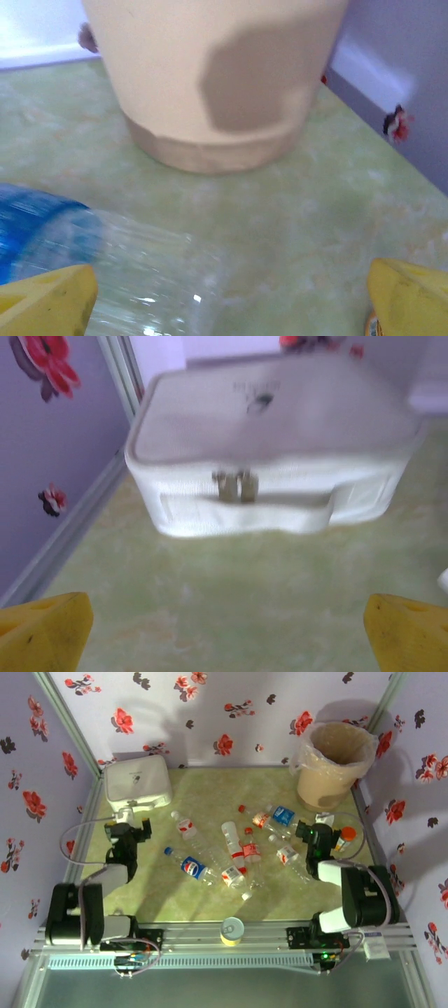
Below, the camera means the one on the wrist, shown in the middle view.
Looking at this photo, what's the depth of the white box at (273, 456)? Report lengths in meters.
0.211
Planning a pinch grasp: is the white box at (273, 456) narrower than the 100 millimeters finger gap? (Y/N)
N.
